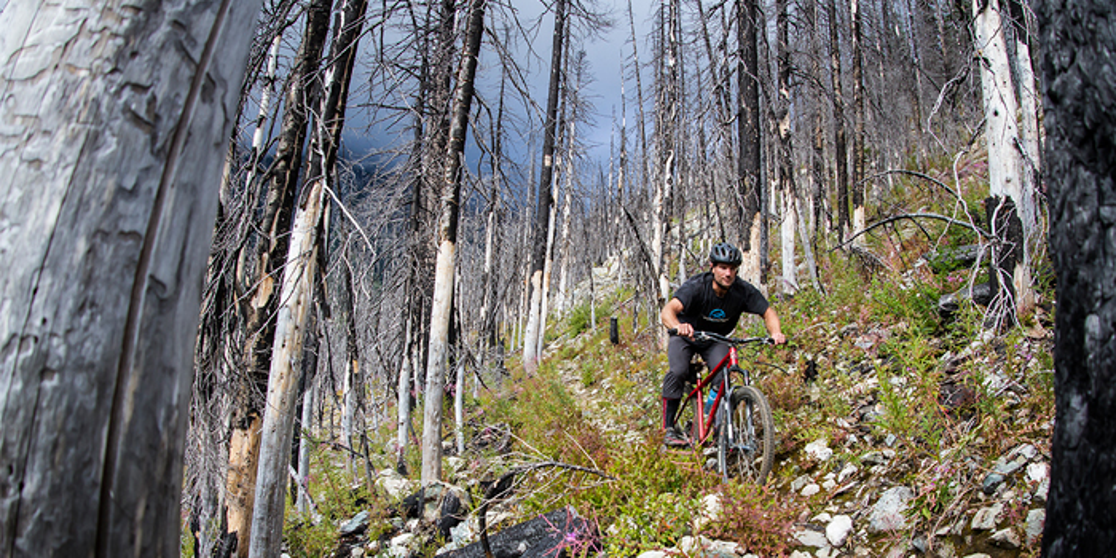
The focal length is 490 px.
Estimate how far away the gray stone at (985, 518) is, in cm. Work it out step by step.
Edge pixels: (970, 528), (1003, 504)
Actual span ≈ 22.4 cm
Span in pixels = √((1003 − 970)² + (528 − 504)²) = 41 px
Depth = focal length × actual span / span in pixels = 490 × 22.4 / 41 = 267.7 cm
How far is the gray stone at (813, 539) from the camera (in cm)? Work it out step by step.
Edge pixels: (793, 535), (828, 542)
Actual span ≈ 23.8 cm
Span in pixels = √((828 − 793)² + (542 − 535)²) = 36 px
Depth = focal length × actual span / span in pixels = 490 × 23.8 / 36 = 323.9 cm
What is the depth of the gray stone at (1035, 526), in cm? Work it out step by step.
Edge pixels: (1035, 508), (1031, 543)
Actual span ≈ 17.9 cm
Span in pixels = √((1035 − 1031)² + (543 − 508)²) = 35 px
Depth = focal length × actual span / span in pixels = 490 × 17.9 / 35 = 250.6 cm
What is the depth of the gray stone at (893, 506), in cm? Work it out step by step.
Edge pixels: (891, 488), (891, 530)
Actual span ≈ 27.3 cm
Span in pixels = 530 − 488 = 42 px
Depth = focal length × actual span / span in pixels = 490 × 27.3 / 42 = 318.5 cm
